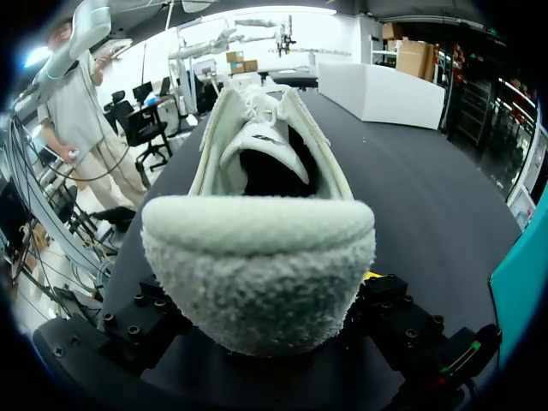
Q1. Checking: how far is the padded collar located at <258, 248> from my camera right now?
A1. 0.037 metres

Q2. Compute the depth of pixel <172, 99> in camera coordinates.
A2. 1.830 metres

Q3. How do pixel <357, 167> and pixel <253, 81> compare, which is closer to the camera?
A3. pixel <357, 167>

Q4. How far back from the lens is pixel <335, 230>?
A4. 0.039 metres

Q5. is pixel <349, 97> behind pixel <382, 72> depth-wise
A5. yes

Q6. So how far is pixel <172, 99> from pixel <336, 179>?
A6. 2.585 metres

